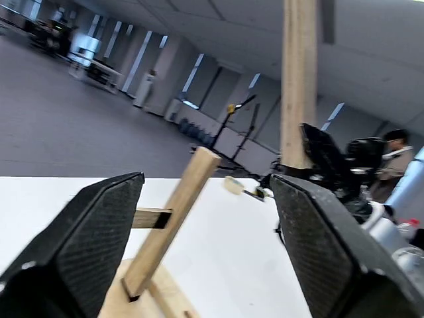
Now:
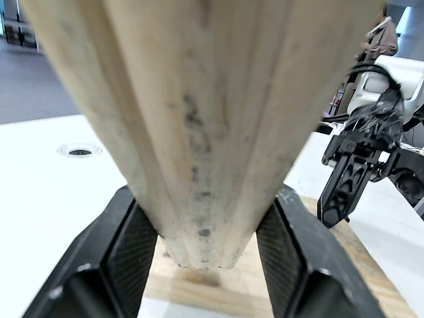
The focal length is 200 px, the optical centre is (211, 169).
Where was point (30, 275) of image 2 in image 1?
out of view
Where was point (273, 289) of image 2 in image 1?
on the gripper
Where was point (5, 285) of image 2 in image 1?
out of view
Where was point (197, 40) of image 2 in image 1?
out of view
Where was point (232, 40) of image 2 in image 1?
out of view
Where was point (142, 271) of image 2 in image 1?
on the gripper
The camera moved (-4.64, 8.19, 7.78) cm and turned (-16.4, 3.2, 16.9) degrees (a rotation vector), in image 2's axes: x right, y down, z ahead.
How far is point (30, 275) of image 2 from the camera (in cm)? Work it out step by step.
Match in image 1: out of view, so can't triangulate
Depth ≈ 14.9 cm
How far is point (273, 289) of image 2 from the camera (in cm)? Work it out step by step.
Match in image 1: it moves with the camera, so can't triangulate
Depth ≈ 6.6 cm
